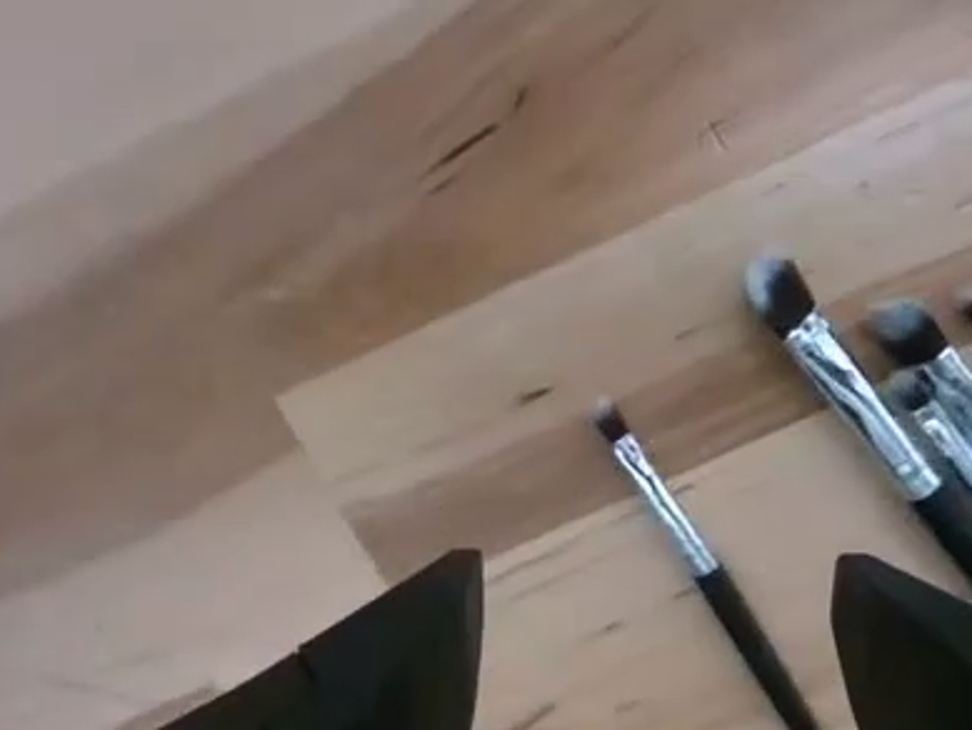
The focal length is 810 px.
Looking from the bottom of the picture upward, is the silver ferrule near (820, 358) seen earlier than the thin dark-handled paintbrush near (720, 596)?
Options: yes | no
no
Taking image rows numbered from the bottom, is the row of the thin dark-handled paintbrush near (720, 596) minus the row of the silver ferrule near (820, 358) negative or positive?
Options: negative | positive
negative
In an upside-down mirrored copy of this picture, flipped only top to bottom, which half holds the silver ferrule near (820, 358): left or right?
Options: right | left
right
